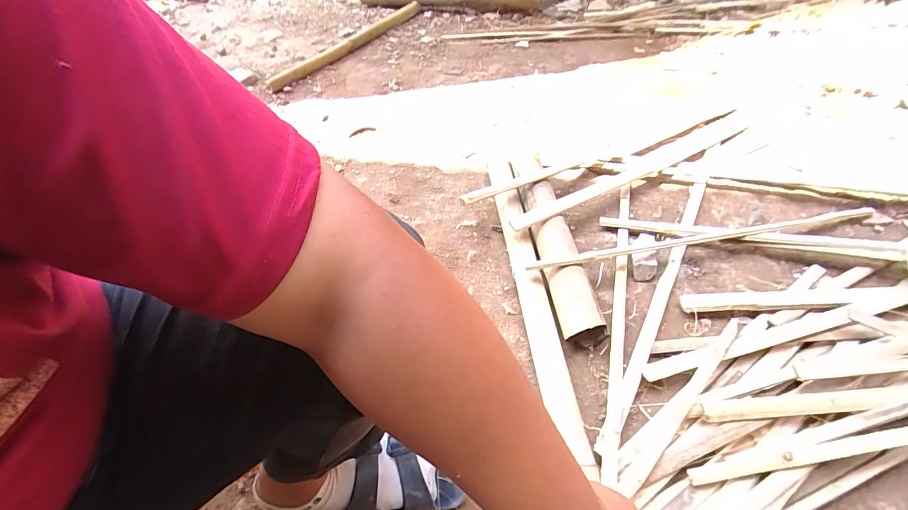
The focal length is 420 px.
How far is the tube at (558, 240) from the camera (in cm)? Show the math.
Edge pixels: (535, 183), (589, 347)
Actual size: about 32.4 cm
Size in the image = sqrt((589 - 535)^2 + (347 - 183)^2) = 173 px
Depth = focal length * actual size / size in the image = 420 * 32.4 / 173 = 78.7 cm
